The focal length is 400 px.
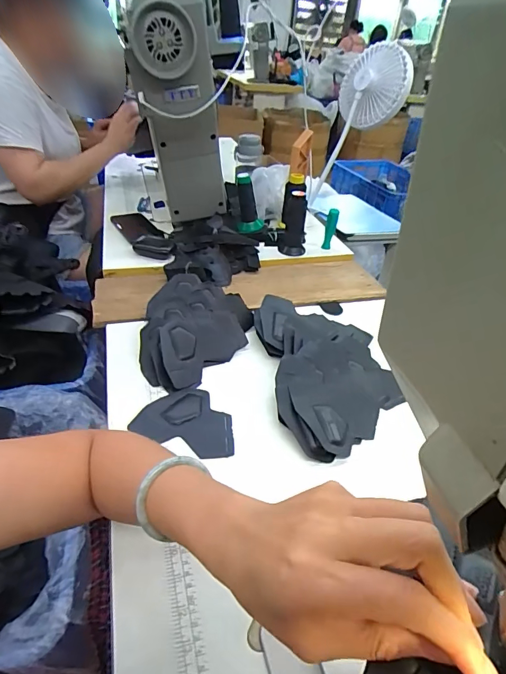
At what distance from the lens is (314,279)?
0.82 meters

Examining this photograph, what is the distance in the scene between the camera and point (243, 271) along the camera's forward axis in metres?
0.83

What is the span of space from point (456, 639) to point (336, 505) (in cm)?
6.2

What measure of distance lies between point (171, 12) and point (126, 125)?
0.60m

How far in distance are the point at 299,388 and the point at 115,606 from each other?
303mm

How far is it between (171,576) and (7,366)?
0.55 meters

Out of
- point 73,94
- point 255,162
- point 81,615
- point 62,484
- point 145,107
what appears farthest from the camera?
point 73,94

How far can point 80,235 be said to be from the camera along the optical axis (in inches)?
50.59

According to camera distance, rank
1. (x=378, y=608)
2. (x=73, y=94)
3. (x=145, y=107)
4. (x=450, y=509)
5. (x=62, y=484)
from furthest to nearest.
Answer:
(x=73, y=94) → (x=145, y=107) → (x=62, y=484) → (x=378, y=608) → (x=450, y=509)

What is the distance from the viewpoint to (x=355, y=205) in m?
1.41

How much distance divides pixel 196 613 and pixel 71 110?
1.53 metres

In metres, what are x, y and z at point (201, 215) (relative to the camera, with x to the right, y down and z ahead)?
(-0.127, -0.303, 1.003)

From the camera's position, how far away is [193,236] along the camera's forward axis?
884 mm

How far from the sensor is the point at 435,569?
6.16 inches

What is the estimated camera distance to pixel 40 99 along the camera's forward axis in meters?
1.05

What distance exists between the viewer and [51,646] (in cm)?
45.6

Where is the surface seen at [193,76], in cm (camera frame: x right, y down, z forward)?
(-11.0, -48.6, 75.0)

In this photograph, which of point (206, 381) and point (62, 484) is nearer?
point (62, 484)

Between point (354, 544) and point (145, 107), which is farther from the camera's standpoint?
point (145, 107)

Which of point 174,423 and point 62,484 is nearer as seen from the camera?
point 62,484

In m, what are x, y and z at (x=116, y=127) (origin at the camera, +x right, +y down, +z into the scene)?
(-0.419, -0.641, 1.232)

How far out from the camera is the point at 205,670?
309 millimetres

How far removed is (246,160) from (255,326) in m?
0.67
